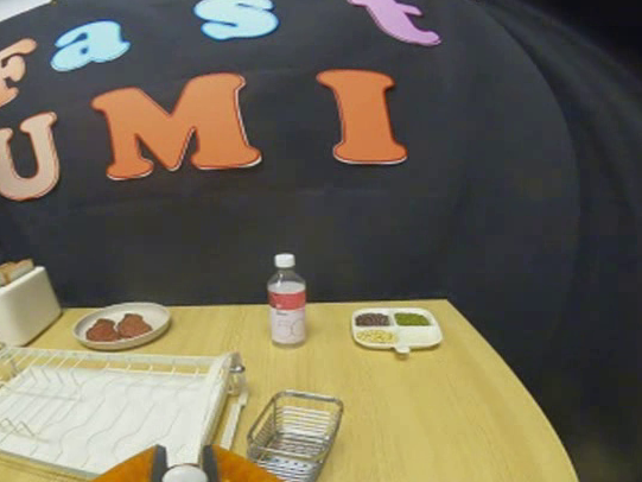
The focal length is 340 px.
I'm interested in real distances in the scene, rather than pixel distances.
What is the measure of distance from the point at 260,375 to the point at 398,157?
22.53 inches

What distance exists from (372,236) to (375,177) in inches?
5.40

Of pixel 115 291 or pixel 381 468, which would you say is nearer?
pixel 381 468

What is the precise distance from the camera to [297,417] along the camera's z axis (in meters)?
0.393

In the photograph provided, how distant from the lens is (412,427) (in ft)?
1.313

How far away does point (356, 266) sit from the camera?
823mm

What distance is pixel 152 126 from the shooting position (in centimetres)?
68.0

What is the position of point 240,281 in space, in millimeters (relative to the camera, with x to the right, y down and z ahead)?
(-194, 98, 785)

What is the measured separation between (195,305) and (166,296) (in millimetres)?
81

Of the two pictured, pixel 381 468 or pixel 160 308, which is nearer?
pixel 381 468

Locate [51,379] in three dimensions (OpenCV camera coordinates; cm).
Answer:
(-43.4, 22.6, 38.7)

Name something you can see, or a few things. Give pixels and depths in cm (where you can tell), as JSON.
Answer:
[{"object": "white wire dish rack", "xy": [80, 408]}, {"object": "small wire basket", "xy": [296, 436]}, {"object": "water bottle", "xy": [286, 302]}, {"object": "divided tray", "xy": [396, 327], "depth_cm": 65.4}, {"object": "small white spoon", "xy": [184, 481]}, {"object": "wooden table", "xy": [447, 456]}]

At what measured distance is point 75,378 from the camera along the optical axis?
406 millimetres

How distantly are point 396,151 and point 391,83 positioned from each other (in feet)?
0.521

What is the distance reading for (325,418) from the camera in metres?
0.387

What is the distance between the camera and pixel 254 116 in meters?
0.714

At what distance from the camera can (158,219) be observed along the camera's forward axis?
0.723 metres

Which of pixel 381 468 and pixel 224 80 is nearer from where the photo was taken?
pixel 381 468
